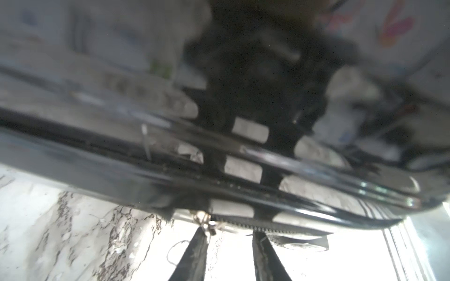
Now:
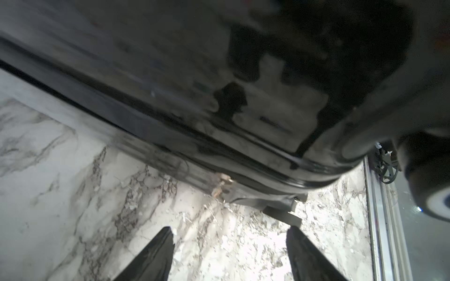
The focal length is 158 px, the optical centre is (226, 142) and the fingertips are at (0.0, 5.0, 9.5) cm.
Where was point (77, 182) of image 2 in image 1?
[37, 234]
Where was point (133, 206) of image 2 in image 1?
[120, 248]
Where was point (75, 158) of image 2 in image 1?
[30, 201]
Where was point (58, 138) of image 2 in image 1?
[2, 178]
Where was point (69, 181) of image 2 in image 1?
[23, 235]
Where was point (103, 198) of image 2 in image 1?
[77, 247]
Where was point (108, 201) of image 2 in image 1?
[84, 250]
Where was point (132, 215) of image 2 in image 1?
[120, 260]
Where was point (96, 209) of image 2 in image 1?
[68, 265]
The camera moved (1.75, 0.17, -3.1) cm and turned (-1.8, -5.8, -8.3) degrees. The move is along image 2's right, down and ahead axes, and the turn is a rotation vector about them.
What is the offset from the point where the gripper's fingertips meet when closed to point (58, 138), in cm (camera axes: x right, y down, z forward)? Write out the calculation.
Same point in image 1: (2, 178)
Lens distortion: small
Without the rotation = (2, 178) rotated by (1.8, 5.8, 8.3) degrees = (43, 141)
Disparity in x = 43 - 58 = -15 px
Pixels from centre = 43 - 226 = -183 px
Depth = (focal length * move right - pixels from centre * move ahead) / disparity = (158 * 1.75 - (-183) * (-3.1)) / (-15) = (276.5 - 567.3) / (-15) = -290.8 / (-15) = 19.4 cm
Right of the camera ≈ -20.8 cm
Down from the camera ≈ -0.5 cm
Offset = (right, down, depth) - fingertips = (-20.8, -0.5, 19.4) - (0.0, 5.0, 9.5) = (-20.8, -5.5, 9.9) cm
Would closing now pinch that exact spot? no
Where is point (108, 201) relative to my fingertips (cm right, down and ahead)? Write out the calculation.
Same point in image 1: (84, 250)
Lens distortion: small, but non-square pixels can throw off triangulation
Depth by eye ≈ 18.7 cm
Right of the camera ≈ -14.1 cm
Down from the camera ≈ 6.6 cm
Offset = (right, down, depth) - fingertips = (-14.1, 6.6, 18.7) - (0.0, 5.0, 9.5) = (-14.1, 1.6, 9.2) cm
Would closing now pinch that exact spot? no
